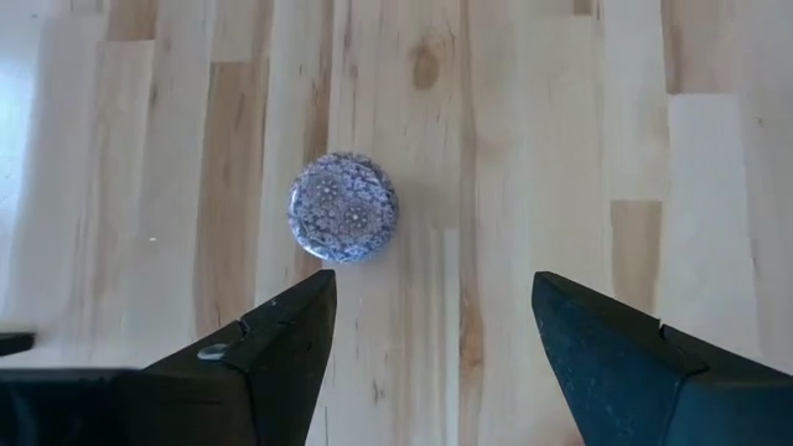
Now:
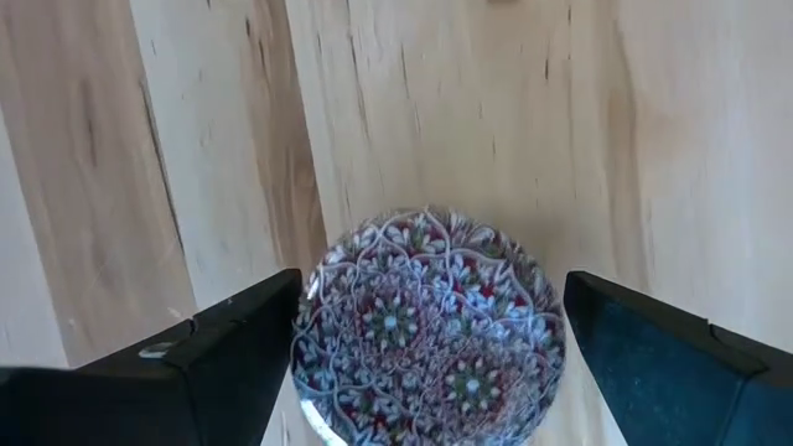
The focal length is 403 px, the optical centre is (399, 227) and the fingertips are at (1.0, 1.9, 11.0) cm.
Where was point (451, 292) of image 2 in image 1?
[350, 179]
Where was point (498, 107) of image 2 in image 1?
[413, 130]
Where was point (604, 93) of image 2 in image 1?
[462, 132]
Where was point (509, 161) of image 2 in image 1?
[415, 153]
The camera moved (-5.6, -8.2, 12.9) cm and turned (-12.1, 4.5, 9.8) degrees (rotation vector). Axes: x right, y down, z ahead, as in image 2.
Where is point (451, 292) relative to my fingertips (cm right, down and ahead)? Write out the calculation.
Match in image 1: (350, 179)
Lens distortion: small
Without the rotation = (350, 179) rotated by (12.1, -4.5, -9.8) degrees = (299, 101)
Shift in y = 101 - 292 = -191 px
Pixels from centre = 101 - 227 = -126 px
Depth = (focal length × move down - pixels from centre × move ahead) / shift = (403 × (-8.2) - (-126) × 12.9) / (-191) = (-3304.6 - (-1625.4)) / (-191) = -1679.2 / (-191) = 8.8 cm
Right of the camera = (x - centre x) × depth / focal length = (451 - 399) × 8.8 / 403 = 1.1 cm
Down from the camera = (y - centre y) × depth / focal length = (292 - 227) × 8.8 / 403 = 1.4 cm
Offset = (right, down, depth) - fingertips = (1.1, 1.4, 8.8) - (1.0, 1.9, 11.0) = (0.1, -0.5, -2.2) cm
Would the fingertips close on that exact spot? maybe
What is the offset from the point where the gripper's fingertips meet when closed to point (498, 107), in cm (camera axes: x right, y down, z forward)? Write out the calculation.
Match in image 1: (413, 130)
Lens distortion: small
Without the rotation = (413, 130) rotated by (12.1, -4.5, -9.8) degrees = (355, 35)
Shift in x = 355 - 498 = -143 px
Pixels from centre = 355 - 399 = -44 px
Depth = (focal length × move right - pixels from centre × move ahead) / shift = (403 × (-5.6) - (-44) × 12.9) / (-143) = (-2256.8 - (-567.6)) / (-143) = -1689.2 / (-143) = 11.8 cm
Right of the camera = (x - centre x) × depth / focal length = (498 - 399) × 11.8 / 403 = 2.9 cm
Down from the camera = (y - centre y) × depth / focal length = (107 - 227) × 11.8 / 403 = -3.5 cm
Offset = (right, down, depth) - fingertips = (2.9, -3.5, 11.8) - (1.0, 1.9, 11.0) = (1.9, -5.4, 0.8) cm
Would the fingertips close on that exact spot? no
